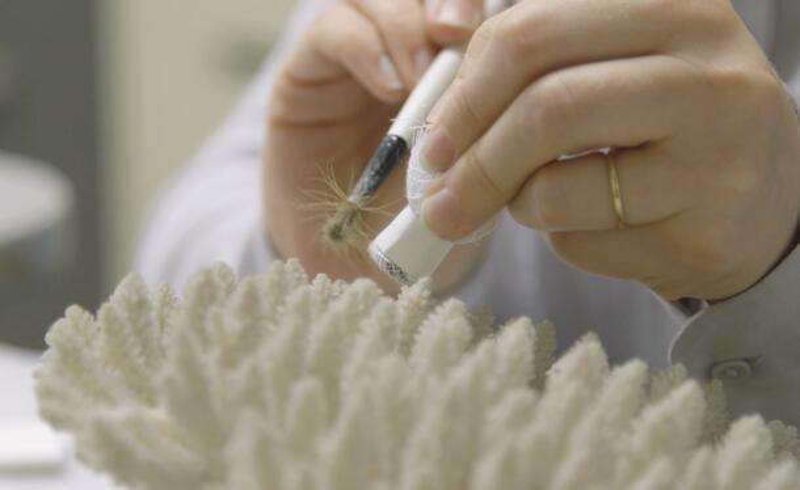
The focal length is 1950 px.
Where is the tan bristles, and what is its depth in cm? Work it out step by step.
Location: (340, 216)
Edge pixels: (320, 172), (365, 258)
Size in pixels = sqrt((365 - 320)**2 + (258 - 172)**2) = 97 px
Actual size ~ 2.5 cm
Distance = focal length * actual size / size in pixels = 1950 * 2.5 / 97 = 50.3 cm
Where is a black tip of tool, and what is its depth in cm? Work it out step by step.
Location: (379, 168)
Edge pixels: (354, 201), (401, 138)
Size in pixels = sqrt((401 - 354)**2 + (201 - 138)**2) = 79 px
Actual size ~ 2.1 cm
Distance = focal length * actual size / size in pixels = 1950 * 2.1 / 79 = 51.8 cm
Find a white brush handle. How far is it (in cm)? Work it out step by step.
Location: (428, 93)
Edge pixels: (398, 135), (459, 46)
Size in pixels = sqrt((459 - 398)**2 + (135 - 46)**2) = 108 px
Actual size ~ 2.9 cm
Distance = focal length * actual size / size in pixels = 1950 * 2.9 / 108 = 52.4 cm
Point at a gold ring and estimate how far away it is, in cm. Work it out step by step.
Location: (615, 190)
Edge pixels: (609, 151), (620, 228)
Size in pixels = sqrt((620 - 609)**2 + (228 - 151)**2) = 78 px
Actual size ~ 1.8 cm
Distance = focal length * actual size / size in pixels = 1950 * 1.8 / 78 = 45.0 cm
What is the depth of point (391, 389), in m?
0.374
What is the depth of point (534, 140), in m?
0.436
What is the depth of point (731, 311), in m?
0.476
